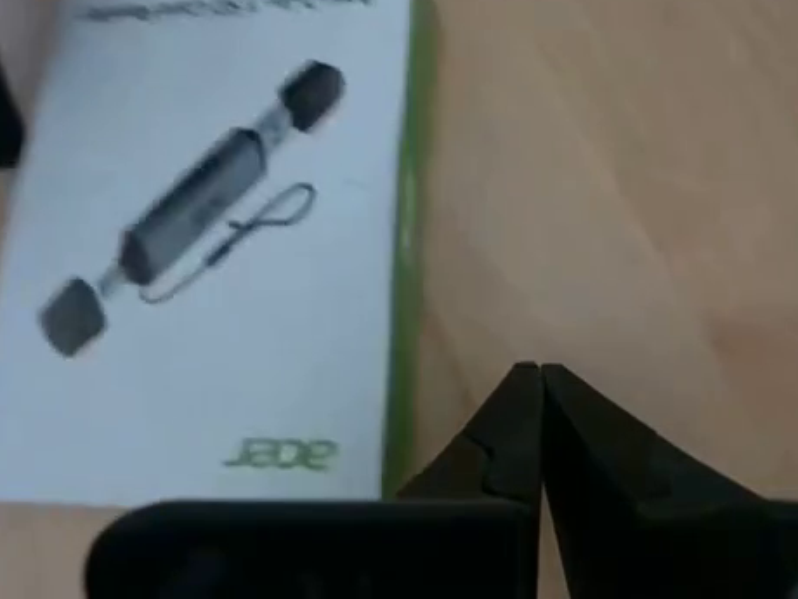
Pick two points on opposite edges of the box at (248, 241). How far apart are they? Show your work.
Real span ≈ 9.0 cm
Edge pixels: (7, 227), (417, 251)
Span in the image = √((417 - 7)² + (251 - 227)²) = 411 px
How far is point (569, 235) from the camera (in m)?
0.114
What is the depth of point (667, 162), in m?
0.115
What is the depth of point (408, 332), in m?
0.113
